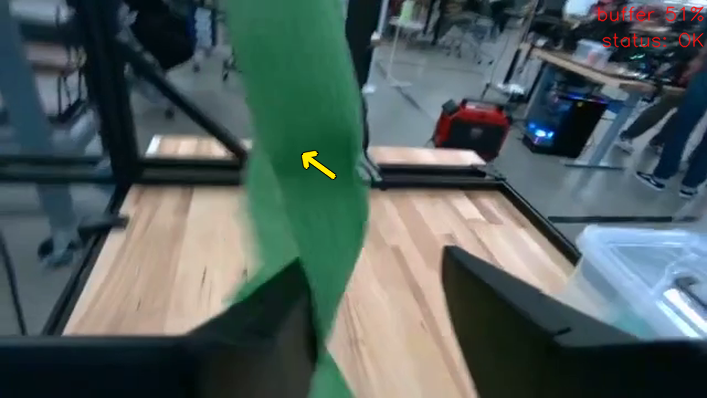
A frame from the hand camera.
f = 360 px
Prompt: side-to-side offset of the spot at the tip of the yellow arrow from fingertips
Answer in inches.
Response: 1 inch to the left

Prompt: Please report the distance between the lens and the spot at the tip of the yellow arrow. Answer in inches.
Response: 3 inches

